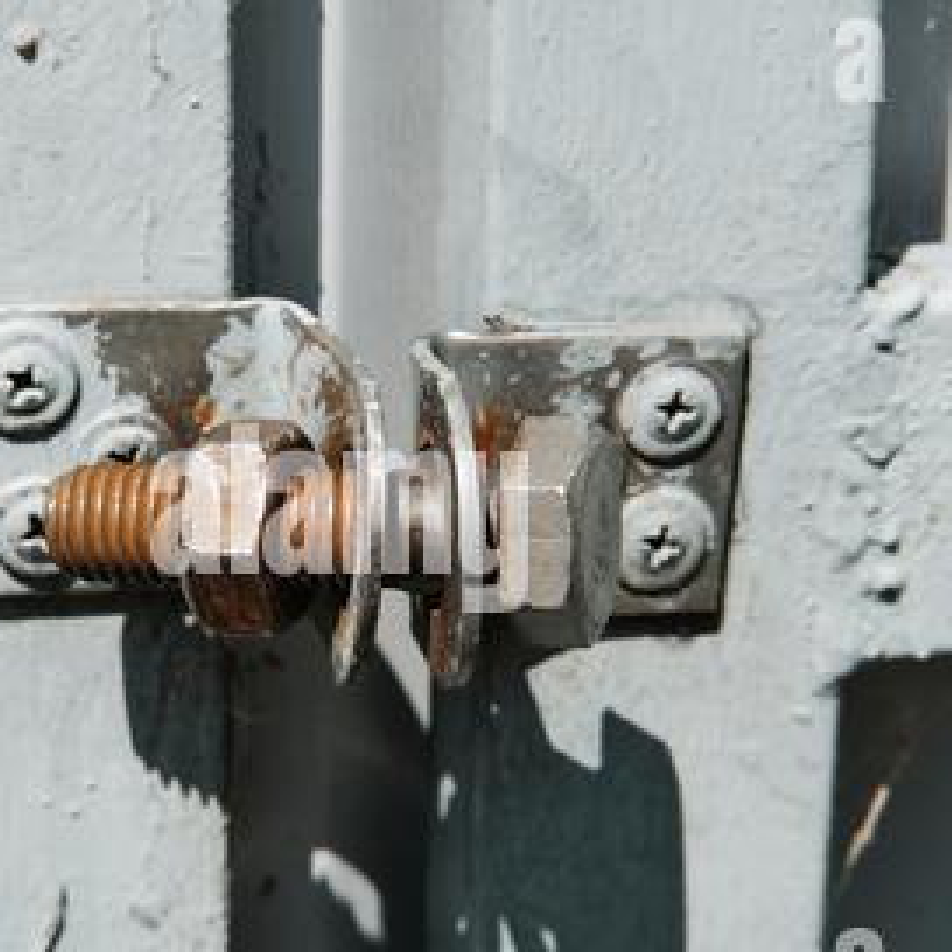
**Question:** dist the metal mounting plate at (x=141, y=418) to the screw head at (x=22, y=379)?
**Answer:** 0.7 inches.

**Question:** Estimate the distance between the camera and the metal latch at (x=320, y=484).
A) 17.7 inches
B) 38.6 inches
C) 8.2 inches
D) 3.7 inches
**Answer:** A

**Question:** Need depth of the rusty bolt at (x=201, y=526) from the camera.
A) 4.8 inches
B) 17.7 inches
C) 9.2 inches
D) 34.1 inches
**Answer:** B

